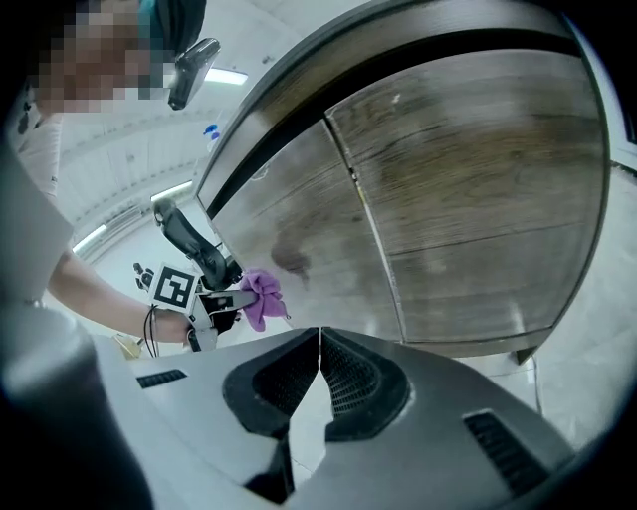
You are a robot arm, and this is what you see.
### Please report the distance between the lens and the spot at 188,236. A rough figure will do.
Its depth is about 89 centimetres.

### Please tell me the depth of the spot at 376,128 as seen from the camera. A rough figure will do.
About 12 centimetres.

### Give the depth of the spot at 436,190 relative to the camera. A rough figure will do.
Roughly 13 centimetres from the viewpoint.

### please estimate depth for the spot at 191,289
A rough figure will do.
Approximately 19 centimetres.

### Camera-to-spot at 418,185 range? A rough figure will do.
Close to 14 centimetres.

### Depth to the spot at 365,305, please. A rough figure will do.
Close to 28 centimetres.

### distance camera the spot at 369,159
A rough figure will do.
Its depth is about 15 centimetres.

